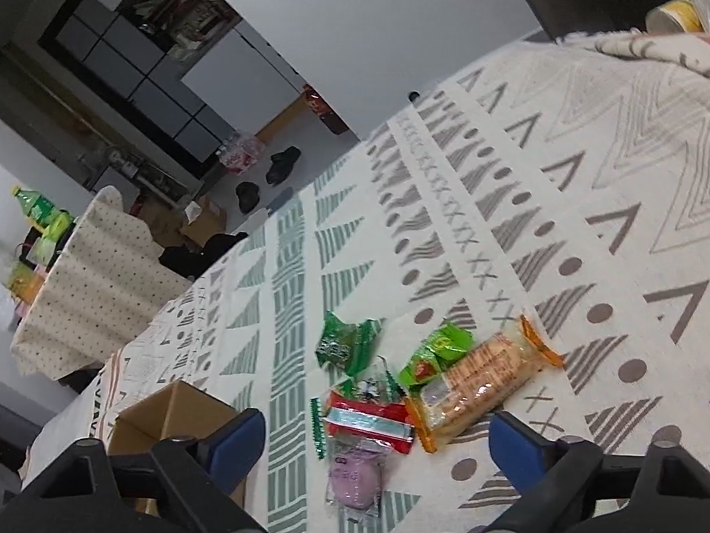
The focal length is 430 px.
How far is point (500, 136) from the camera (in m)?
0.41
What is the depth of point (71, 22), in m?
2.08
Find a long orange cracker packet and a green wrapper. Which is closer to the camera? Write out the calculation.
Long orange cracker packet: at (479, 382), depth ≈ 26.0 cm
Green wrapper: at (346, 342), depth ≈ 36.8 cm
Comparison: 26.0 < 36.8
Closer to the camera: long orange cracker packet
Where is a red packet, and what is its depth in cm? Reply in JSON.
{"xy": [369, 423], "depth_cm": 29.4}
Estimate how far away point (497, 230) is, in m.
0.35
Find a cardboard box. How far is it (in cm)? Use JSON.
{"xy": [172, 411], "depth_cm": 34.5}
